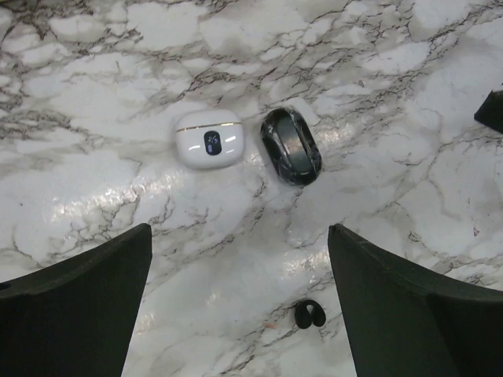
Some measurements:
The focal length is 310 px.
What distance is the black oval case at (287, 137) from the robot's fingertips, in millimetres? 117 mm.
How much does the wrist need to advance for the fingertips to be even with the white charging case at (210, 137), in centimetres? Something like 9.9 cm.
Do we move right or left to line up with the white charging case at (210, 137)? For the white charging case at (210, 137), it's left.
